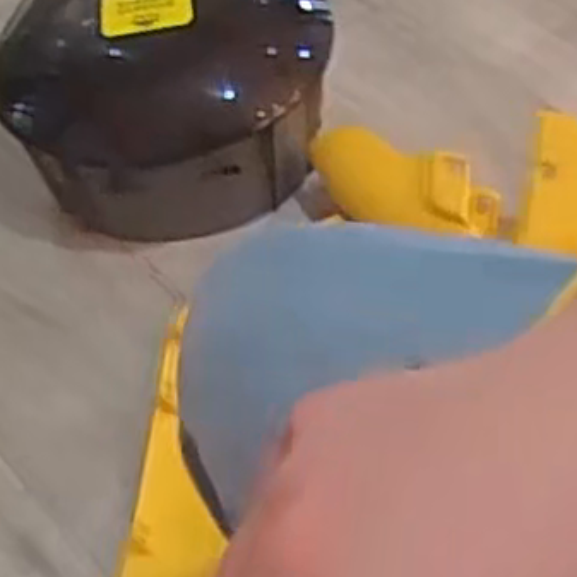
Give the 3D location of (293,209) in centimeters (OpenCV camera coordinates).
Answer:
(0.5, -7.2, 109.7)

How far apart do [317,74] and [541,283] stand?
2.213ft

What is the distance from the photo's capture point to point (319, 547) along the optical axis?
0.253 meters

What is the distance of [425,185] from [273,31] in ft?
0.748

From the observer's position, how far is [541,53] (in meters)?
1.199

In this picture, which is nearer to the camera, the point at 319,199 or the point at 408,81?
the point at 319,199

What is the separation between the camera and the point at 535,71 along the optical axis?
1192 millimetres

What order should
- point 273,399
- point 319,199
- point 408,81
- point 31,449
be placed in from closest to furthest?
1. point 273,399
2. point 31,449
3. point 319,199
4. point 408,81

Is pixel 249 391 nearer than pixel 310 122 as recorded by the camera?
Yes

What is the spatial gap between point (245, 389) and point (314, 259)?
0.057 meters

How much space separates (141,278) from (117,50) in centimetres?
20.4

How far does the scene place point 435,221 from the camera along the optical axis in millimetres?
965

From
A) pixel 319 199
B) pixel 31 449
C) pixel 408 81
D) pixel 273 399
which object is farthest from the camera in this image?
pixel 408 81

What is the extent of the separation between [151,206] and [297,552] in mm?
793

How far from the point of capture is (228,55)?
1.054 metres

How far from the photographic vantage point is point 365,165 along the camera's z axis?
965mm

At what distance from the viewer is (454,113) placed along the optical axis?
1.178 metres

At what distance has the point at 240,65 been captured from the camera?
105.6 cm

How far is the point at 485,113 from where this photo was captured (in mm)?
1179

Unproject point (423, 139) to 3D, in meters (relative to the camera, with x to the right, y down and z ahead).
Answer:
(0.130, -0.144, 1.164)

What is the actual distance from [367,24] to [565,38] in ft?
0.654

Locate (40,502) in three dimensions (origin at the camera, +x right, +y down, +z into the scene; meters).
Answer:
(-0.197, 0.169, 0.962)
